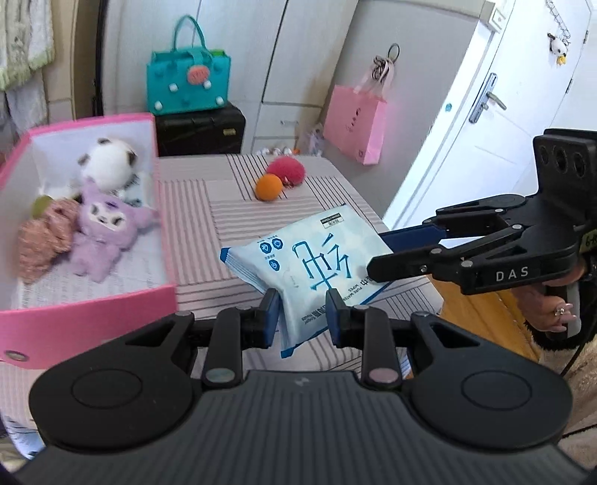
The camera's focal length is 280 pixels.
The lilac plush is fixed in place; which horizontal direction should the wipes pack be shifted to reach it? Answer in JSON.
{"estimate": "left"}

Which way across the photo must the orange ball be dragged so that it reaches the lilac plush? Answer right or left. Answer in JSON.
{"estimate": "left"}

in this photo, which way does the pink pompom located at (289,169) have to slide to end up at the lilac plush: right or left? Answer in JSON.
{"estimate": "left"}

